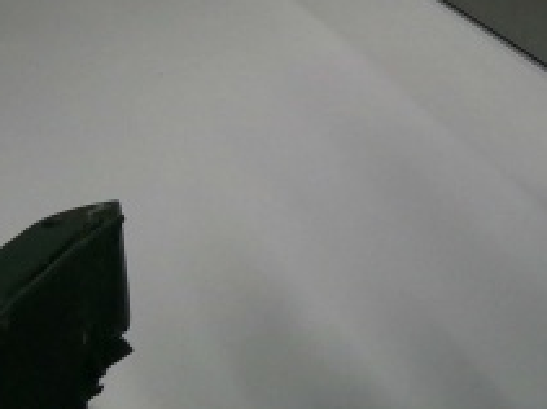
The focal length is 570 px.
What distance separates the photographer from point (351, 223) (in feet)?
0.524

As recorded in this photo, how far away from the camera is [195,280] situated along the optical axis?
6.26 inches

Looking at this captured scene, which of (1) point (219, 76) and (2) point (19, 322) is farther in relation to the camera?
(1) point (219, 76)

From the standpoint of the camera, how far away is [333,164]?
17.2cm

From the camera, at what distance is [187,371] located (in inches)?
5.74

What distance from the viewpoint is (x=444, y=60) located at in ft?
0.613

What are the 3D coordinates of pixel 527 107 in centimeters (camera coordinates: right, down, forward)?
(8.1, -3.1, 17.0)

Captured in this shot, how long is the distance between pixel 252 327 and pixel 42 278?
0.274 feet

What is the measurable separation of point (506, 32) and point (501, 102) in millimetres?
33

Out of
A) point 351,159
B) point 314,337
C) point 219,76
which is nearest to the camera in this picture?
point 314,337

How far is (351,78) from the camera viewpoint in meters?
0.190

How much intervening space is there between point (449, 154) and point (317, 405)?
0.082 m

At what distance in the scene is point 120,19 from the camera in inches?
8.95

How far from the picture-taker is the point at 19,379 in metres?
0.069

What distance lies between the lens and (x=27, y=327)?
6.9 centimetres

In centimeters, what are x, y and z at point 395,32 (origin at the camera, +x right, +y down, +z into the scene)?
(4.4, -6.3, 19.8)

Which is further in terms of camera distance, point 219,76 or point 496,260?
point 219,76

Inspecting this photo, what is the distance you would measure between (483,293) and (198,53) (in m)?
0.132

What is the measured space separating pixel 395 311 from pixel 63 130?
5.03 inches

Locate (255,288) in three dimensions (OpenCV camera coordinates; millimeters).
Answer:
(-4, 22, 154)

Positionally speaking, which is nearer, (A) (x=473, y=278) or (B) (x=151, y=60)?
(A) (x=473, y=278)

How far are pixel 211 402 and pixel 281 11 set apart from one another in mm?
144

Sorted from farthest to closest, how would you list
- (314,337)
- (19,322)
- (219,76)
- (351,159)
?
(219,76) > (351,159) > (314,337) > (19,322)
